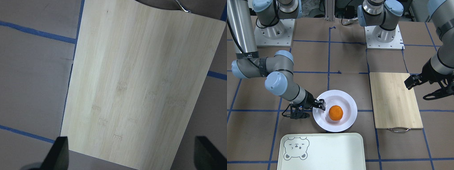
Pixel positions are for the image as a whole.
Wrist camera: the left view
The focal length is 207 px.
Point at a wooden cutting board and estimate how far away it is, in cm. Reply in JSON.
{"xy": [143, 81], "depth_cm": 38.7}
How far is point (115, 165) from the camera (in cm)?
45.7
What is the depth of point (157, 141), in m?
0.42
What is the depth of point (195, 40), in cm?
35.6
